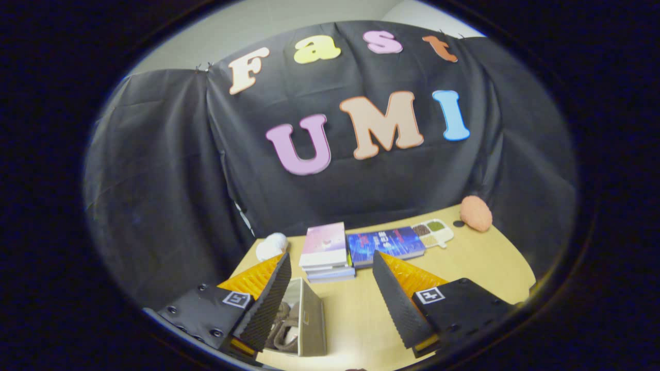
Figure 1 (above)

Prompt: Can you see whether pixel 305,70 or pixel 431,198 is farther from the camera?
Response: Pixel 431,198.

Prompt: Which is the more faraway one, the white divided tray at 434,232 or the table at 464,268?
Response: The white divided tray, I'd say.

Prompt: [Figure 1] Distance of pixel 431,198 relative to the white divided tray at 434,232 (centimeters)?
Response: About 31.1 centimeters, straight-line.

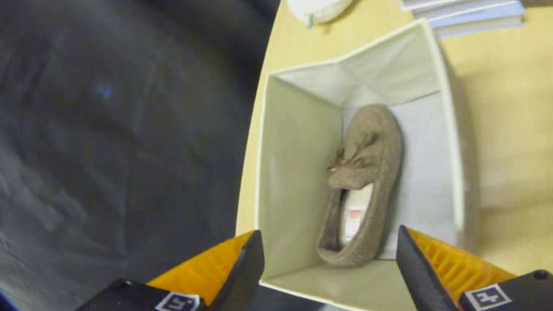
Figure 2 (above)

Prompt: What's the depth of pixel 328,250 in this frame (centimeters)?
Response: The camera is 32.5 centimeters from pixel 328,250.

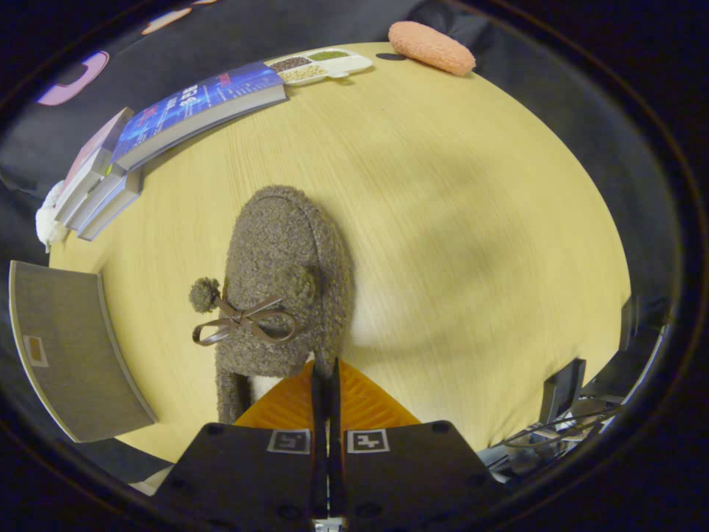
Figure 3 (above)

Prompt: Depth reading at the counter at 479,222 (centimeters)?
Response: It's roughly 20.4 centimeters from the lens.

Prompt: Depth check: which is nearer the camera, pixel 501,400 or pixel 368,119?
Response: Pixel 501,400 is nearer.

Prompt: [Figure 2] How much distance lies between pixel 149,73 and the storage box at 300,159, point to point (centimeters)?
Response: Close to 44.9 centimeters.

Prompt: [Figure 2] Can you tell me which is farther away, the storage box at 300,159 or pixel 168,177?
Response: Looks like pixel 168,177.

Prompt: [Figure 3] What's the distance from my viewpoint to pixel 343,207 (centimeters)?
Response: The camera is 21.0 centimeters from pixel 343,207.

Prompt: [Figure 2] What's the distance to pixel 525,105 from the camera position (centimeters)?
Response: That's 20.8 centimeters.

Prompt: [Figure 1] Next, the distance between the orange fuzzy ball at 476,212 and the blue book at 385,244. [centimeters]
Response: Just about 41.4 centimeters.

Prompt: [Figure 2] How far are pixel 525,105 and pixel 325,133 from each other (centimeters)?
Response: It's about 27.1 centimeters.

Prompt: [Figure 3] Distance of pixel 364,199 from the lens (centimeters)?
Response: 21.1 centimeters from the camera.

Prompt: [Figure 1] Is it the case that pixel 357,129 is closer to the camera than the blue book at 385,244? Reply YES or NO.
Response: NO

